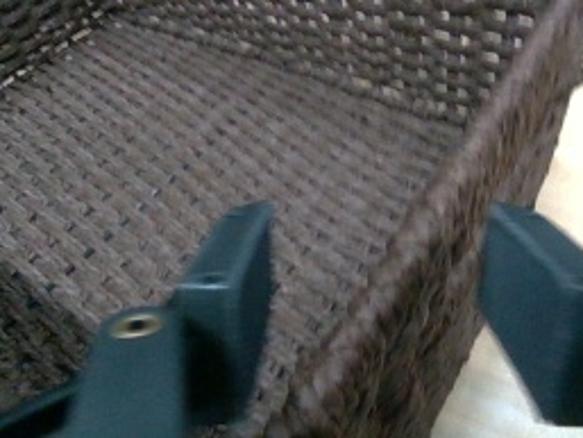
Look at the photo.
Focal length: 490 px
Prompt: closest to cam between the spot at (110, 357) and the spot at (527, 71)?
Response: spot at (110, 357)

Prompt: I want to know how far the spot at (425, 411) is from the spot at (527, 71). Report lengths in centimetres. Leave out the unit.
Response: 9.8

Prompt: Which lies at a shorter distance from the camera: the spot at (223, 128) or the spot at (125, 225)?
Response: spot at (125, 225)

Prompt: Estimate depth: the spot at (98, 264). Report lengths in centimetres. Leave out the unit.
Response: 26.0

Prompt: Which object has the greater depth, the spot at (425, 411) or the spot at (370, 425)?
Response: spot at (425, 411)

